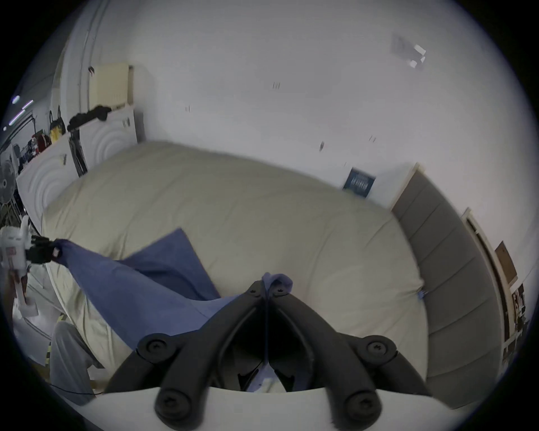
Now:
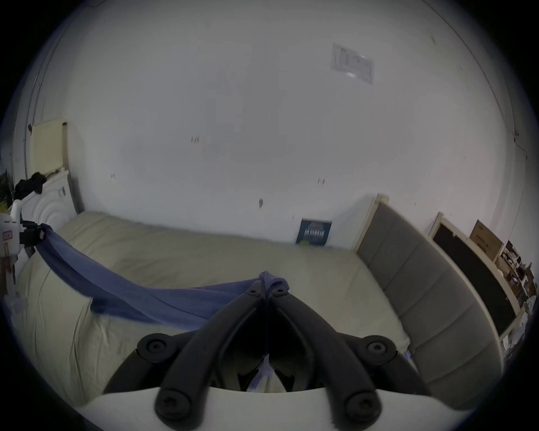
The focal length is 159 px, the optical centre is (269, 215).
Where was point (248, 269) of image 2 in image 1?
[306, 191]
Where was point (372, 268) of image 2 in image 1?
[402, 221]
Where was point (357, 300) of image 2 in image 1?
[387, 235]
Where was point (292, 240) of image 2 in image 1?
[340, 186]
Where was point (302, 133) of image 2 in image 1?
[361, 99]
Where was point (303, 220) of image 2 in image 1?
[352, 170]
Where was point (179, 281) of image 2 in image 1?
[250, 186]
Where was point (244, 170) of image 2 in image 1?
[312, 118]
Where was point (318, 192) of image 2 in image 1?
[368, 148]
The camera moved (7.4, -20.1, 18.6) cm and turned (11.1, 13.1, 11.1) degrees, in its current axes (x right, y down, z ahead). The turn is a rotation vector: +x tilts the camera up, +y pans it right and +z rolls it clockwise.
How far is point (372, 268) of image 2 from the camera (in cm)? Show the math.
Match in image 1: (402, 221)
Lens distortion: too large to triangulate
Depth by eye ≈ 62.8 cm
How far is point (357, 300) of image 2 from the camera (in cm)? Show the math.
Match in image 1: (387, 235)
Lens distortion: too large to triangulate
Depth by eye ≈ 49.2 cm
